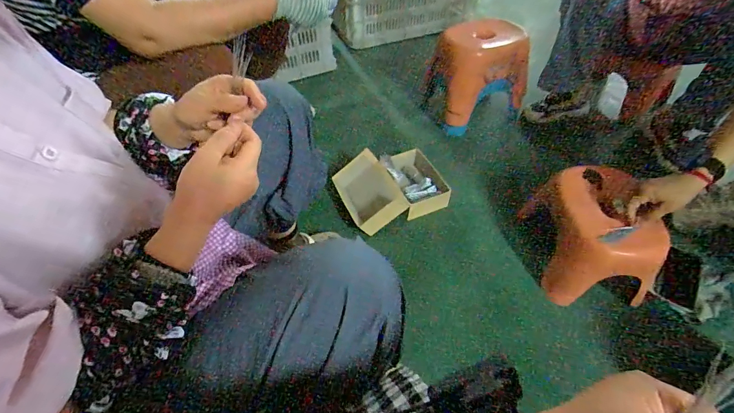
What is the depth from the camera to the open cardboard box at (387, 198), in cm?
103.1
